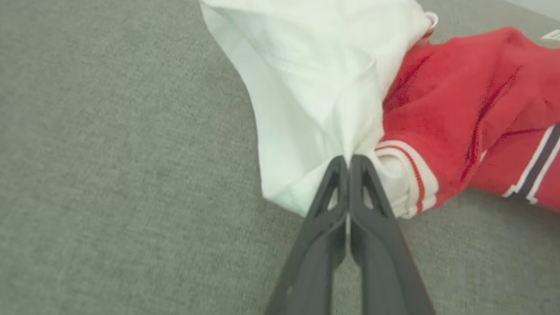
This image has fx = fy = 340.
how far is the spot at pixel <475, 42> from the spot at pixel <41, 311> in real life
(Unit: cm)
21.2 cm.
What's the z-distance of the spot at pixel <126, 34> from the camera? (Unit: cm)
19.9 cm.
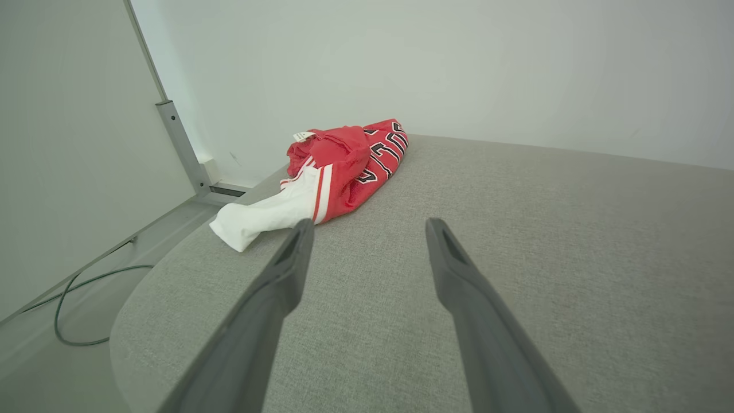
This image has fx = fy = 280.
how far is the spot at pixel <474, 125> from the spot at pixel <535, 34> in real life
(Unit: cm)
19.6 cm.
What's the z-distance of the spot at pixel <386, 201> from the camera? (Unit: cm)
32.2 cm.
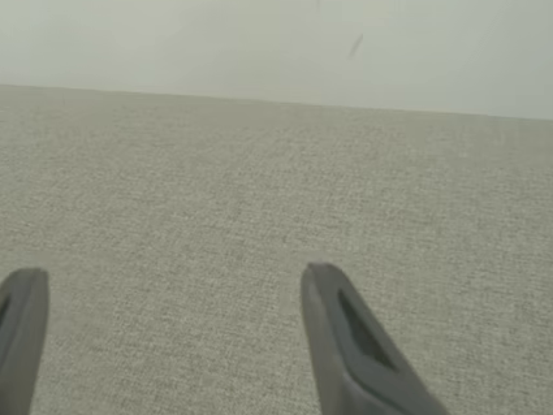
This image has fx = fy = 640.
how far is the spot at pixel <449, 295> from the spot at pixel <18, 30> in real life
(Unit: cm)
54.2 cm.
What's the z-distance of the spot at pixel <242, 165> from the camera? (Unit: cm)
32.3 cm.
